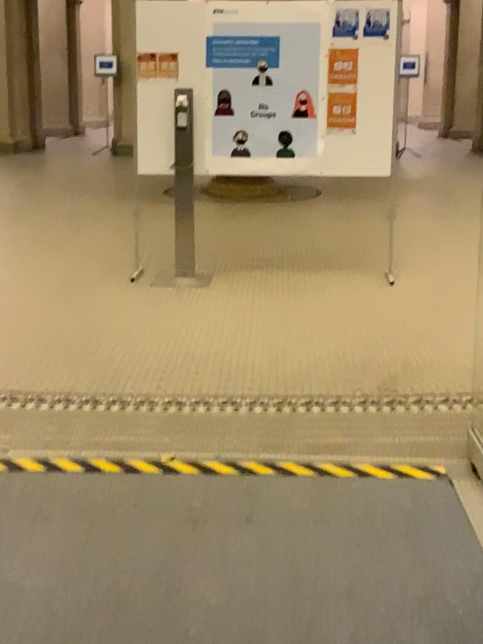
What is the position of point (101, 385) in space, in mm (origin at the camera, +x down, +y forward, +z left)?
(297, 4523, 659)

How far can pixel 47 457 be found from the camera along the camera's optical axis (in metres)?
3.69

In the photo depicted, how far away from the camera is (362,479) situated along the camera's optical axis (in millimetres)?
3520

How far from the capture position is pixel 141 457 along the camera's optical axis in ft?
12.2

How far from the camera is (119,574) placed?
286 centimetres

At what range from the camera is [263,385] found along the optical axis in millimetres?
4529

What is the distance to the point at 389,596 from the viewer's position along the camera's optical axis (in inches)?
108

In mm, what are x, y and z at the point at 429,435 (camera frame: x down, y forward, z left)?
(456, 3938, -765)

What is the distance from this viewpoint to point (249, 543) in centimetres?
306

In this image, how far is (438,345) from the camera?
5.03 m

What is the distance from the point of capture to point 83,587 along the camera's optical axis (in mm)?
2781
